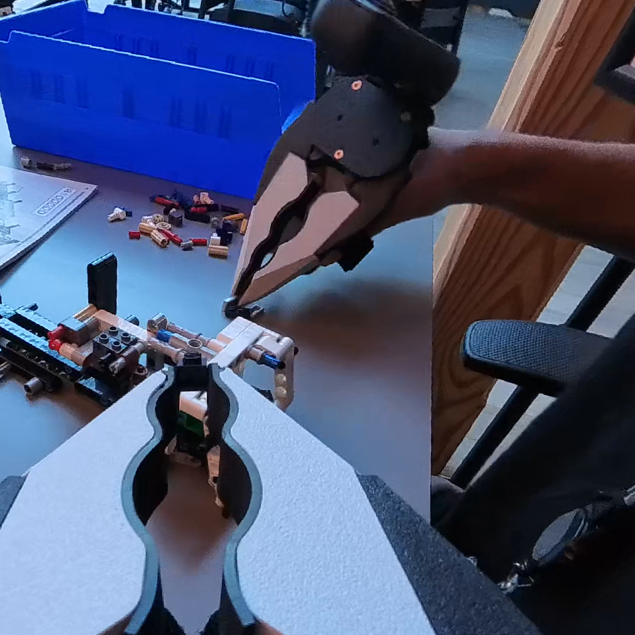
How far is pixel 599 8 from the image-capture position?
0.80 metres

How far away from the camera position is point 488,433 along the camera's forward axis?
0.86 metres

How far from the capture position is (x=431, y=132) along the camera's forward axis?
1.397 ft

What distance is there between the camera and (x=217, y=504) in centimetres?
24.3

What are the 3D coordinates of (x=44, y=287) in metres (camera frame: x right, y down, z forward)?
(-0.194, -0.022, 0.359)

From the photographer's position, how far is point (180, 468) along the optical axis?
25.7 centimetres

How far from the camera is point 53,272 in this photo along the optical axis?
37.7 cm

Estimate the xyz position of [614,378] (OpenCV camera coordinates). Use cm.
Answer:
(13.9, 3.5, 29.6)

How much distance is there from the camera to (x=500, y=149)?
434 mm

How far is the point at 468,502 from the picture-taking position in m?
0.37

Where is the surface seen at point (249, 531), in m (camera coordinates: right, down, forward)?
(-0.010, 0.034, 0.079)

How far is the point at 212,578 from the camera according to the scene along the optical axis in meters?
0.21
